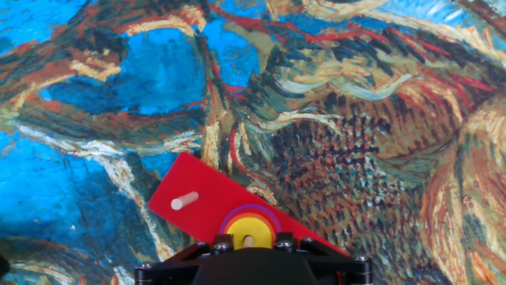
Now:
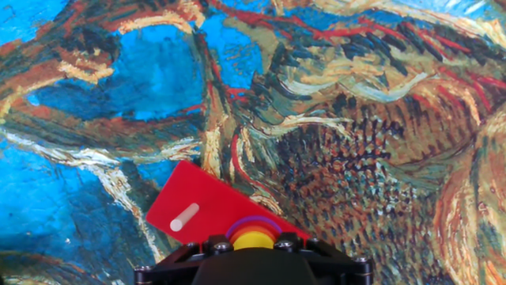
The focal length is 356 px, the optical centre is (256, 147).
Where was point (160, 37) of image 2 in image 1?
[165, 39]
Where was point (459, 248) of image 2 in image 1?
[446, 239]
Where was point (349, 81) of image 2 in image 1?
[339, 81]
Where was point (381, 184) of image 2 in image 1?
[370, 176]
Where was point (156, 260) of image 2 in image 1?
[157, 248]
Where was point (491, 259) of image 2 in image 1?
[477, 250]
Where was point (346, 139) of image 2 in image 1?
[337, 134]
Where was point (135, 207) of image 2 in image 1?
[138, 196]
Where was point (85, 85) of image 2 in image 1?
[95, 82]
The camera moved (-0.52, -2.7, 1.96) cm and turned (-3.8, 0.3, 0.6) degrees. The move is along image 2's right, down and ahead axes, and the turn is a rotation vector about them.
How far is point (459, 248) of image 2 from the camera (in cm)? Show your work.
Same point in image 1: (446, 239)
Lens distortion: small
With the camera's turn undone = (446, 239) rotated by (3.8, -0.3, -0.6) degrees = (442, 212)
Disparity in y = 212 − 248 = -36 px
Pixels from centre = 212 − 147 = 65 px
Depth = (focal length × move down − pixels from centre × move ahead) / disparity = (356 × (-2.7) − 65 × 1.96) / (-36) = (-961.2 − 127.4) / (-36) = -1088.6 / (-36) = 30.2 cm
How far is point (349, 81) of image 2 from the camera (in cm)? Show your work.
Same point in image 1: (339, 81)
Lens distortion: small
With the camera's turn undone = (339, 81) rotated by (3.8, -0.3, -0.6) degrees = (337, 55)
Disparity in y = 55 − 81 = -26 px
Pixels from centre = 55 − 147 = -92 px
Depth = (focal length × move down − pixels from centre × move ahead) / disparity = (356 × (-2.7) − (-92) × 1.96) / (-26) = (-961.2 − (-180.32)) / (-26) = -780.88 / (-26) = 30.0 cm
